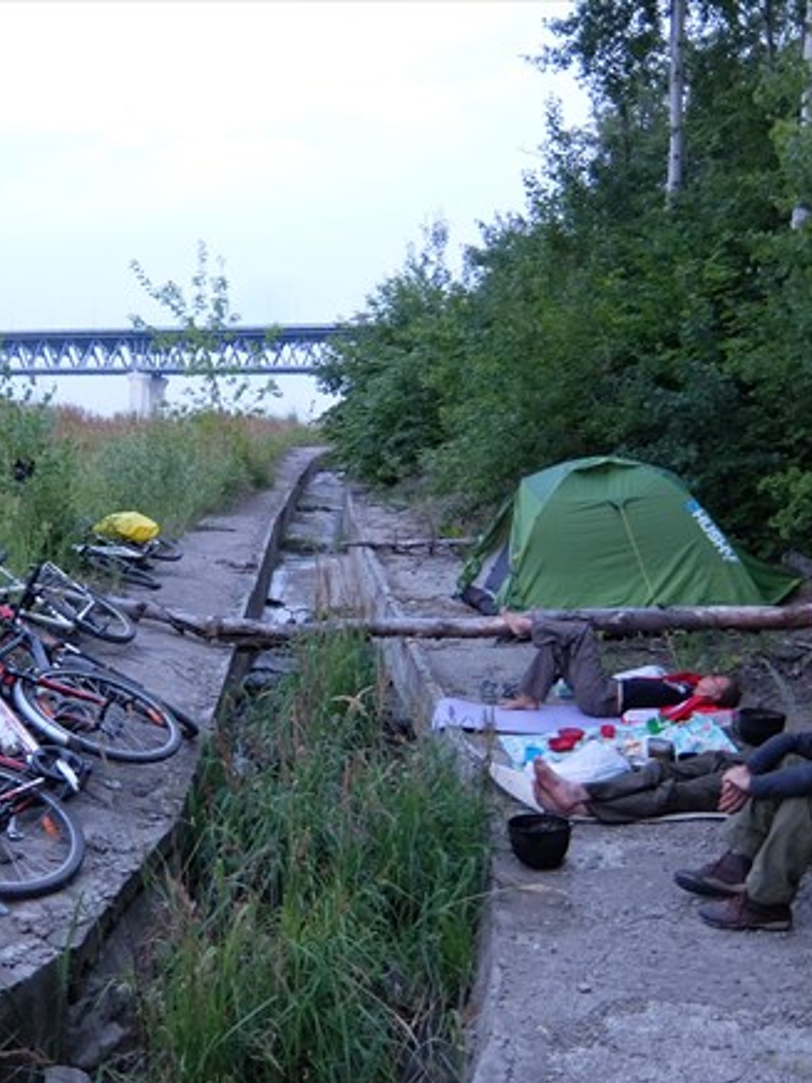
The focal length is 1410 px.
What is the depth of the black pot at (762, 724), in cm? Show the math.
Opposite edges: (732, 726), (786, 726)
Physical size: about 27.9 cm
Size in the image = 786 - 732 = 54 px
Distance from the camera = focal length * physical size / size in the image = 1410 * 27.9 / 54 = 728.5 cm
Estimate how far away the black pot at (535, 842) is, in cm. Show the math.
Opposite edges: (506, 835), (571, 835)
Physical size: about 27.0 cm
Size in the image = 571 - 506 = 65 px
Distance from the camera = focal length * physical size / size in the image = 1410 * 27.0 / 65 = 585.7 cm
